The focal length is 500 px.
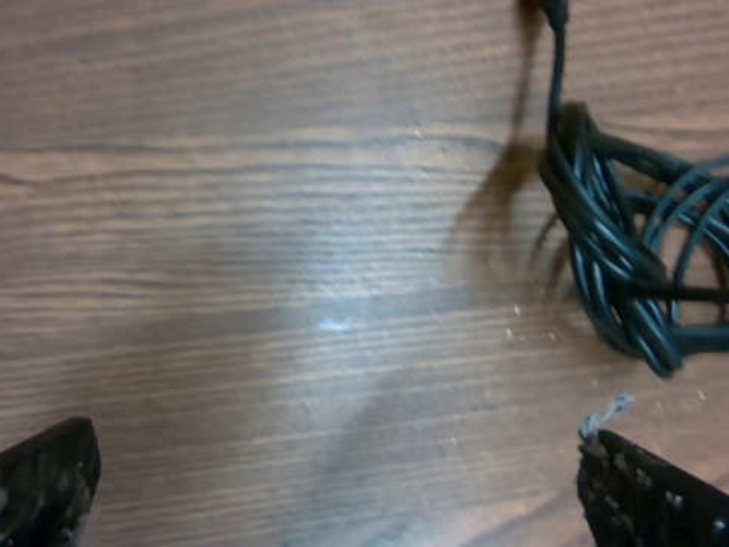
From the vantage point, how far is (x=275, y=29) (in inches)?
8.17

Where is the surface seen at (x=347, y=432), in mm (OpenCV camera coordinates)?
(-7, 64, 198)

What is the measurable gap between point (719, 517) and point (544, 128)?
19.4 centimetres

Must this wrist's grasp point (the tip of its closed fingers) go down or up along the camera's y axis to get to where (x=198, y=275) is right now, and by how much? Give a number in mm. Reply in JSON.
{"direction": "up", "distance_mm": 33}

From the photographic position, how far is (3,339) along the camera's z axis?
0.582ft

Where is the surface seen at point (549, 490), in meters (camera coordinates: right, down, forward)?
(0.078, 0.092, 0.212)

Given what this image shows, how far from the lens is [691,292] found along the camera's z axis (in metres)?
0.21

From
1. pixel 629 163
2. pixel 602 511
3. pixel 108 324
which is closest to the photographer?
pixel 602 511

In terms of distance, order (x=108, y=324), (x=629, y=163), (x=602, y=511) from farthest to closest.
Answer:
(x=629, y=163) → (x=108, y=324) → (x=602, y=511)

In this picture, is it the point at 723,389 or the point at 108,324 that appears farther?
the point at 723,389

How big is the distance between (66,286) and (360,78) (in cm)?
14.6

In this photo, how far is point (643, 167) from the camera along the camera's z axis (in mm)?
216

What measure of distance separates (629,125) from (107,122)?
231 millimetres

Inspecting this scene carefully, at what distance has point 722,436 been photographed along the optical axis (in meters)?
0.23

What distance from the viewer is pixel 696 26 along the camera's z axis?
248mm

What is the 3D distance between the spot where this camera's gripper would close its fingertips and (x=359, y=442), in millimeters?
109

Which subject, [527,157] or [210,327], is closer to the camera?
[210,327]

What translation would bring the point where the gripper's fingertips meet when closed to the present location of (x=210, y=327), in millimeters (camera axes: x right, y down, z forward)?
(-56, -13, 97)

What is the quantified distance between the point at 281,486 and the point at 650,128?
23.2 cm

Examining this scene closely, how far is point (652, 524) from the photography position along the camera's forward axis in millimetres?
76

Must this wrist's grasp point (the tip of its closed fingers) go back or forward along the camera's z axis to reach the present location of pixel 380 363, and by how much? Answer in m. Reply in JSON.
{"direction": "forward", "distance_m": 0.108}

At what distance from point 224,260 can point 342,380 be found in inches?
2.66

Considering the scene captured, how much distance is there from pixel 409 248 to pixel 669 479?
145 millimetres

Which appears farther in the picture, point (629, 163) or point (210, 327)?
point (629, 163)

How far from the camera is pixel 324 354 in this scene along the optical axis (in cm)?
19.9

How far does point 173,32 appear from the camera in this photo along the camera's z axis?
19.9 centimetres

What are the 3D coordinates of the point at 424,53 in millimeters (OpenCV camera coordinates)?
(26, -97, 219)
